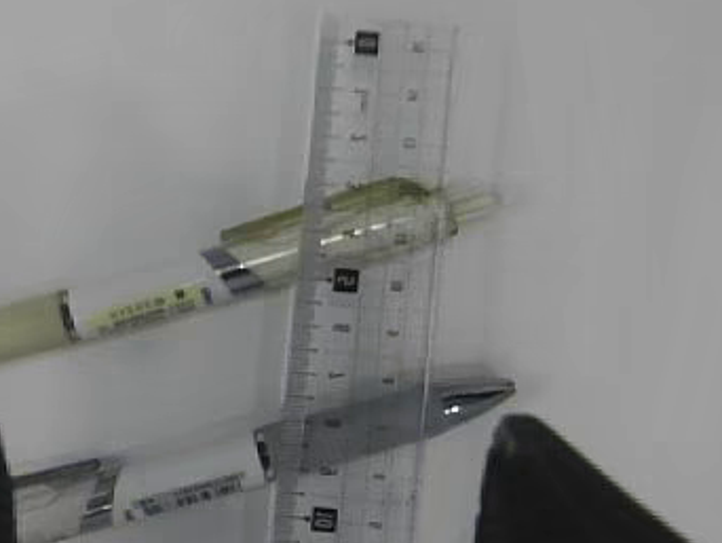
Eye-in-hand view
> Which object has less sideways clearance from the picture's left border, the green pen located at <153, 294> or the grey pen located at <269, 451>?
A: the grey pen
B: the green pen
B
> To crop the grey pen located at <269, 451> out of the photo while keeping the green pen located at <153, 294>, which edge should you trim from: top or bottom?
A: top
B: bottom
B
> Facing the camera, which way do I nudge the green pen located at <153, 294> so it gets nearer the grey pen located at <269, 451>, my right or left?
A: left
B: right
A
